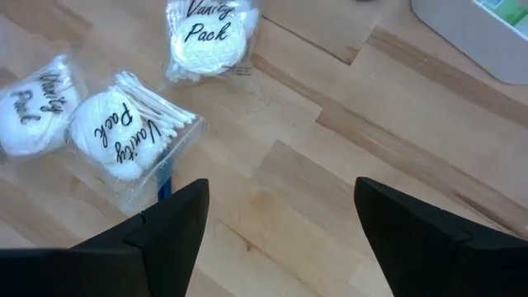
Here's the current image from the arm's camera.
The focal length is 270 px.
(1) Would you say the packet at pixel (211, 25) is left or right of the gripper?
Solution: left
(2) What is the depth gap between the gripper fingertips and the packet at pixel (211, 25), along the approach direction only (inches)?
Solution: 5.9
